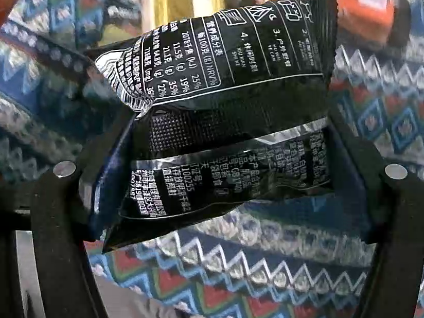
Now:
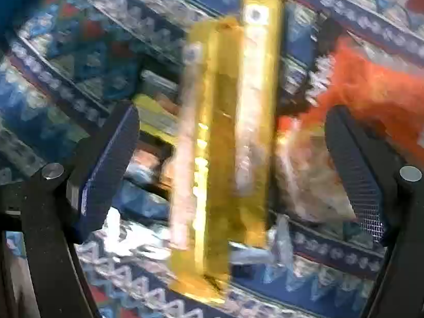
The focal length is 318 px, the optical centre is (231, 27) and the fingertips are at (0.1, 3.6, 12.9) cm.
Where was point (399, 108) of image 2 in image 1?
out of view
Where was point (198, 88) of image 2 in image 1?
[155, 0]
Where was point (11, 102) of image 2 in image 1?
out of view
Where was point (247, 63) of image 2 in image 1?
out of view
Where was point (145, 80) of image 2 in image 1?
[111, 15]
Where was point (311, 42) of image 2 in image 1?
out of view
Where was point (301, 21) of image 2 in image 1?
out of view
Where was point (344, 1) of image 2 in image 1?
out of view
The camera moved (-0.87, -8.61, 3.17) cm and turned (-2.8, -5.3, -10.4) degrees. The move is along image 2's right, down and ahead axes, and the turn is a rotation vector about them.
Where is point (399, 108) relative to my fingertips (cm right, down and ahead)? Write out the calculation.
Match in image 1: out of view, so can't triangulate
Estimated depth ~ 18.0 cm
Right of the camera ~ 10.9 cm
Down from the camera ~ 5.2 cm
From the fingertips = (right, down, depth) - fingertips = (10.9, 5.2, 18.0) - (0.1, 3.6, 12.9) = (10.8, 1.6, 5.1) cm
Is that point where the fingertips would close? no
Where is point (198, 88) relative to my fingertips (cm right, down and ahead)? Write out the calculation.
Match in image 1: (155, 0)
Lens distortion: small
With the camera's turn undone = (155, 0) rotated by (2.8, 5.3, 10.4) degrees = (192, -26)
Parallax in y = -26 - 88 = -114 px
Pixels from centre = -26 - 27 = -53 px
Depth = (focal length * move down - pixels from centre * move ahead) / parallax = (318 * (-8.61) - (-53) * 3.17) / (-114) = (-2737.98 - (-168.01)) / (-114) = -2569.97 / (-114) = 22.5 cm
Right of the camera = (x - centre x) * depth / focal length = (198 - 231) * 22.5 / 318 = -2.3 cm
Down from the camera = (y - centre y) * depth / focal length = (88 - 27) * 22.5 / 318 = 4.3 cm
From the fingertips = (right, down, depth) - fingertips = (-2.3, 4.3, 22.5) - (0.1, 3.6, 12.9) = (-2.4, 0.7, 9.6) cm
Is that point where the fingertips would close? no
